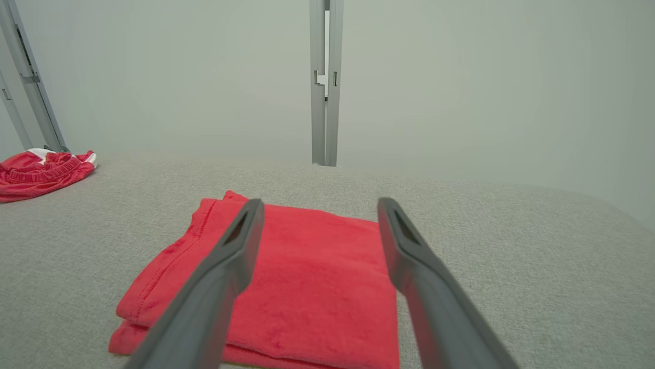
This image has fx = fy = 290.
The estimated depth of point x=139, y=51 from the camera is 823mm.
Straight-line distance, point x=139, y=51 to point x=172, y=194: 679mm.
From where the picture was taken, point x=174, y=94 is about 865mm away.
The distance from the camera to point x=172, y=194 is 410mm.
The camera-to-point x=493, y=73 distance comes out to 684mm.
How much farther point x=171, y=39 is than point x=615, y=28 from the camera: 187mm.
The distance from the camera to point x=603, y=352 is 223mm.
